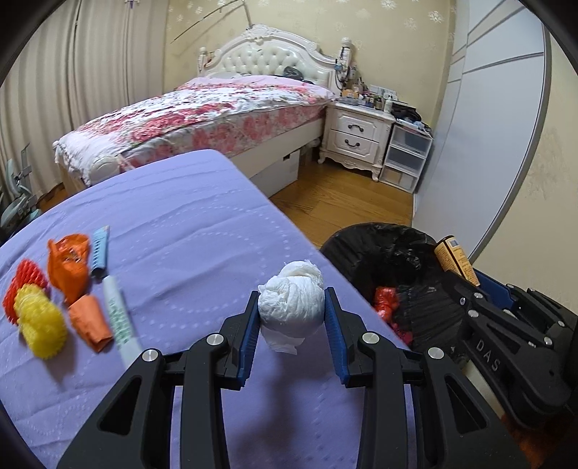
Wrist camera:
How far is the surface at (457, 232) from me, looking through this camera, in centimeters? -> The camera is 53.1 centimeters from the surface at (457, 232).
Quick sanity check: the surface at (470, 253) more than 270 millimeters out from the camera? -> yes
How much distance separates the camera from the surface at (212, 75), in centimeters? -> 181.5 centimeters, roughly.
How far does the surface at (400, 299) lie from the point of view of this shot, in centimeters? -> Maybe 37.4 centimeters.
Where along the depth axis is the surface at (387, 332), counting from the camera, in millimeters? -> Approximately 146 millimeters.
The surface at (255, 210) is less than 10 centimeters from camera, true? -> no
